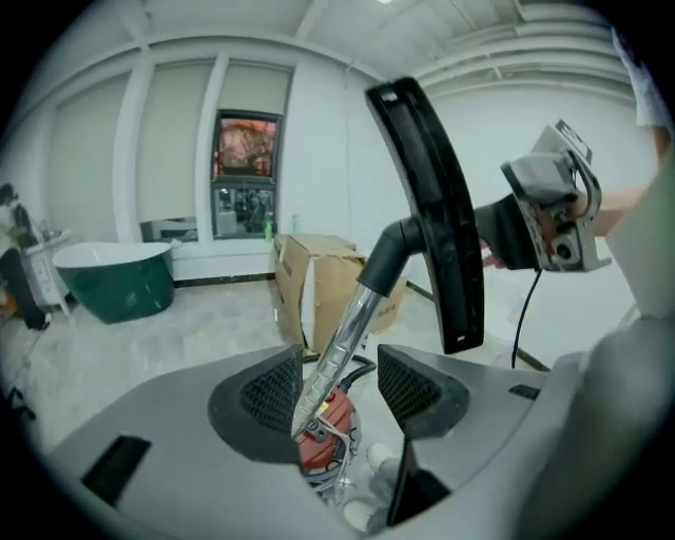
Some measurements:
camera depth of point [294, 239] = 37 inches
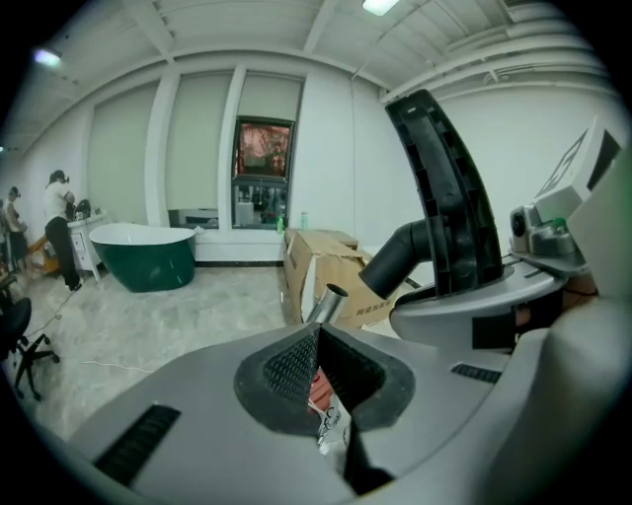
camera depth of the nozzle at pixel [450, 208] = 4 inches
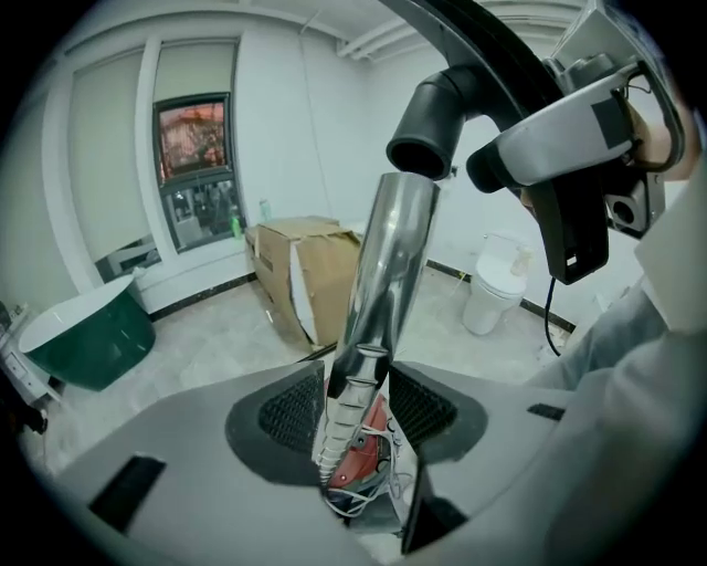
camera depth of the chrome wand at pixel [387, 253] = 3 inches
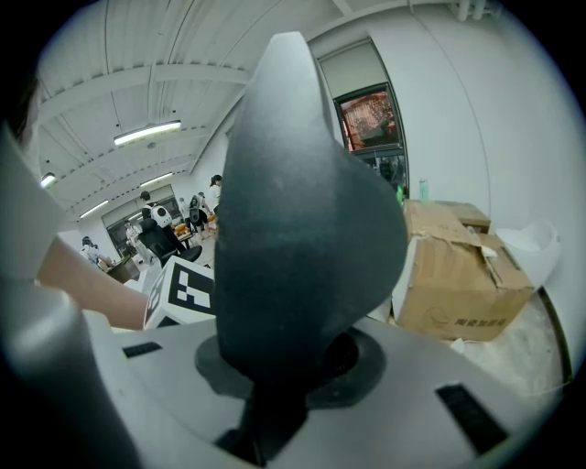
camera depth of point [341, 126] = 58 inches
